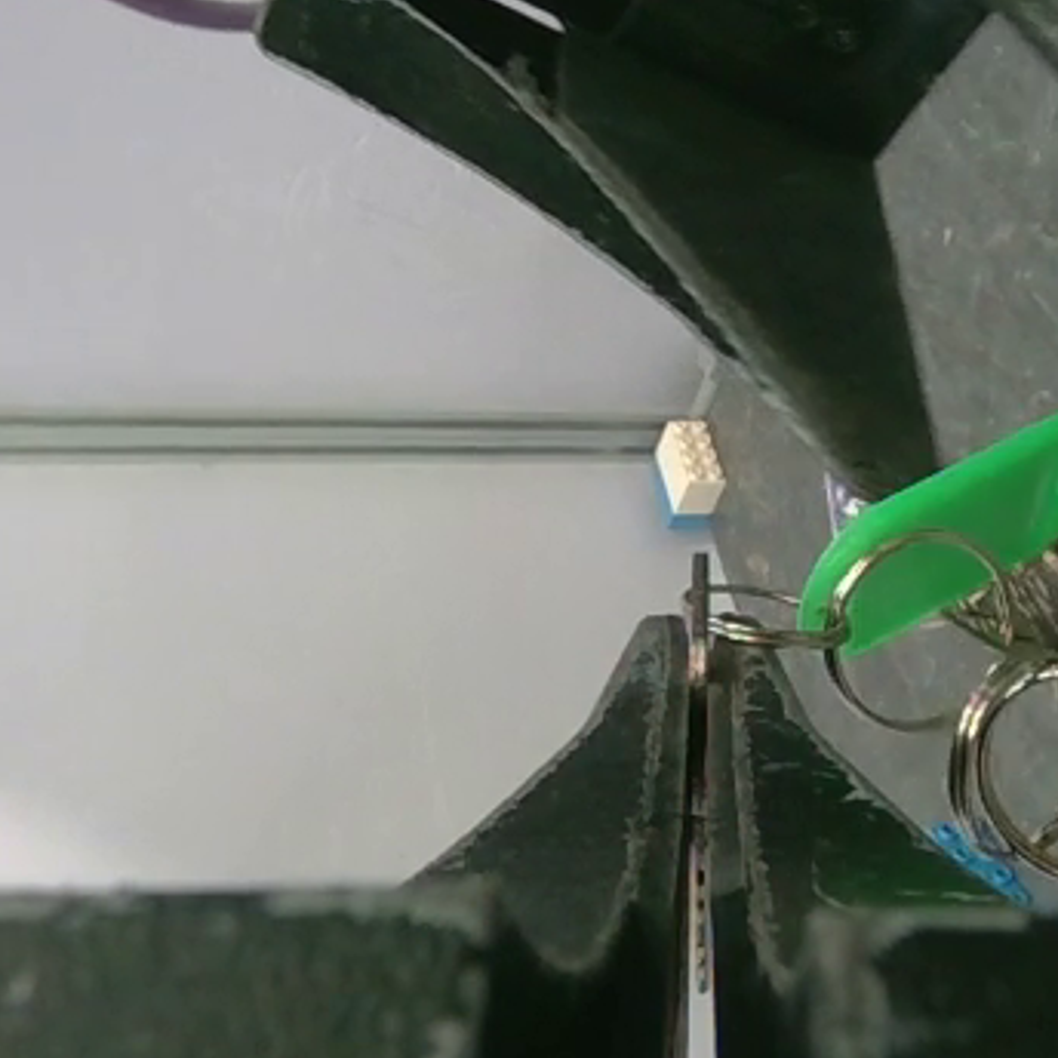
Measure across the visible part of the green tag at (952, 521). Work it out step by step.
Real size: about 1.5 cm
Endpoints: (931, 479), (985, 586)
Size in the image = sqrt((985 - 931)^2 + (586 - 479)^2) = 120 px
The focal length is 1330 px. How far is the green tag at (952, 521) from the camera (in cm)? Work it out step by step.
Distance from the camera = focal length * real size / size in the image = 1330 * 1.5 / 120 = 16.6 cm
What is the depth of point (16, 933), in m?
0.03
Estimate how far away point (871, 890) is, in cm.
7.8
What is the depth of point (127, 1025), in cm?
3.2
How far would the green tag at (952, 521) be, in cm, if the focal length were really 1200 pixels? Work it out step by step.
Distance from the camera = focal length * real size / size in the image = 1200 * 1.5 / 120 = 15.0 cm
